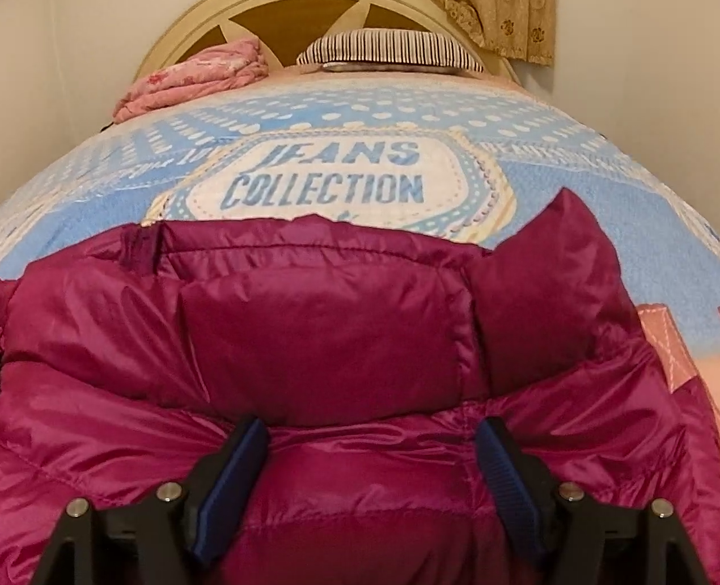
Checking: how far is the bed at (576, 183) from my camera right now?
Around 0.30 meters.
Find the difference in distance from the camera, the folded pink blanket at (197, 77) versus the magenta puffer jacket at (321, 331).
0.82 meters, approximately.
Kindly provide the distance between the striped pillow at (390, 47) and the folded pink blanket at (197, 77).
roughly 0.66 meters
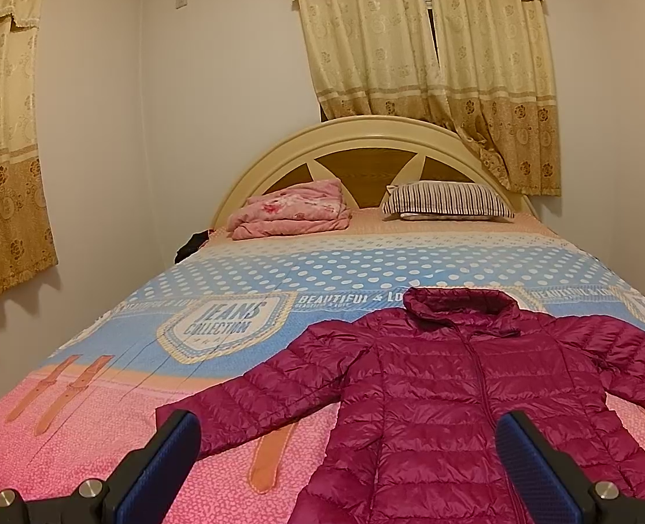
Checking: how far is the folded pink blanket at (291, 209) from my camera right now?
Around 1.63 meters.
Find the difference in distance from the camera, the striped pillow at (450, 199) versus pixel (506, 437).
1.51 meters, approximately.
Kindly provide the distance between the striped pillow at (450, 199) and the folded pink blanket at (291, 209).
roughly 0.75 meters
